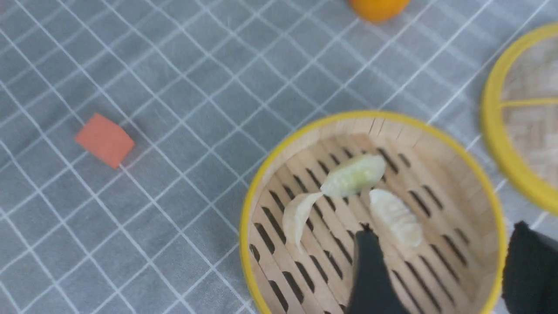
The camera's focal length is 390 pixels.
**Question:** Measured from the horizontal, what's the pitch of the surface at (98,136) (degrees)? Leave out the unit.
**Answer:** 6

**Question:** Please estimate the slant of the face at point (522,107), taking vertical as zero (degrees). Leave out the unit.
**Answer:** 72

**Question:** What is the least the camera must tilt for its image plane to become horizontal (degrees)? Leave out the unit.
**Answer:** 24

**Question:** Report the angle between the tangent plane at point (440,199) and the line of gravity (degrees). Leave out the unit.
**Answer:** 84

